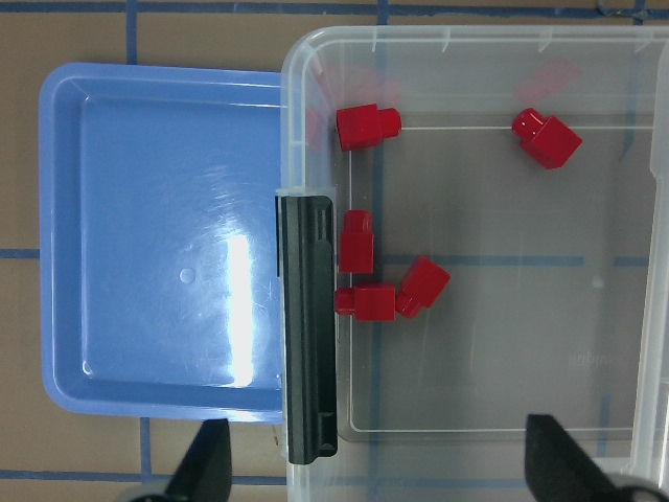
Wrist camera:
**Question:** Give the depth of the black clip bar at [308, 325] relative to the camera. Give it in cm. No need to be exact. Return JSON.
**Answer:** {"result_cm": 30}

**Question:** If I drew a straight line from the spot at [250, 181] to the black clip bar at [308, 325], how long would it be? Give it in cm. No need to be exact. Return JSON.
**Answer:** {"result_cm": 21}

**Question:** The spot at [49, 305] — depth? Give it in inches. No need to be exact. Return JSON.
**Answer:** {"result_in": 18}

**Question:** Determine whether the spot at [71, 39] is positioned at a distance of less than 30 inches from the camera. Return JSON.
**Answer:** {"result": true}

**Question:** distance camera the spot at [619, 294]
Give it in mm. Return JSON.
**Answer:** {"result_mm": 478}

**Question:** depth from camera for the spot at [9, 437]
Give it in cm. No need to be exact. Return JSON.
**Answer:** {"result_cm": 50}

